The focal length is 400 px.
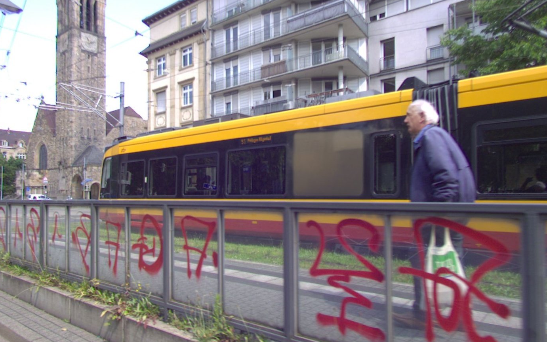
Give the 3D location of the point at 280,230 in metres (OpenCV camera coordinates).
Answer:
(0.16, 1.44, 9.78)

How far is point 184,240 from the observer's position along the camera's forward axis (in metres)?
11.3

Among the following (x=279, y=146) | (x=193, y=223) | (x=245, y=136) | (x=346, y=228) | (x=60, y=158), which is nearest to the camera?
(x=346, y=228)

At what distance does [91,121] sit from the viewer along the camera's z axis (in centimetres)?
7478

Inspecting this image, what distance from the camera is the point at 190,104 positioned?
3531 centimetres

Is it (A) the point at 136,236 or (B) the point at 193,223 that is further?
(A) the point at 136,236

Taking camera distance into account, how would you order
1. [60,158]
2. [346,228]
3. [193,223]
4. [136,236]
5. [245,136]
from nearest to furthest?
[346,228], [245,136], [193,223], [136,236], [60,158]

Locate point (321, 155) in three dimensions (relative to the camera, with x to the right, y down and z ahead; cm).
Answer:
(106, -34, 899)

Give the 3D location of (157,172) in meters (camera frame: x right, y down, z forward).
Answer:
(-3.82, 0.05, 12.66)

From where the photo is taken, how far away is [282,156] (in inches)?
489

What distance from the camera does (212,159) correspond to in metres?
12.2

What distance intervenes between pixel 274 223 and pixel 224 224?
5.57 ft

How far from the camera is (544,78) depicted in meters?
6.66

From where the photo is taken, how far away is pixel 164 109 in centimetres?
3746

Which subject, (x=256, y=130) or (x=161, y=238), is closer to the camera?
(x=256, y=130)

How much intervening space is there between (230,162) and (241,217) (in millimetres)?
3150

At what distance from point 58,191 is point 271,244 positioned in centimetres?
7627

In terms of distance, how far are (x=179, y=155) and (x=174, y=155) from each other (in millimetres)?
529

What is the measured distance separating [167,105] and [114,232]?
1005 inches

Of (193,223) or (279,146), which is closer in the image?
(279,146)

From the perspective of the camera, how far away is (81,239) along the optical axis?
1192 cm

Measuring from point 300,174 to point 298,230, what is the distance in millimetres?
1252

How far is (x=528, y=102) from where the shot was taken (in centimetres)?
674
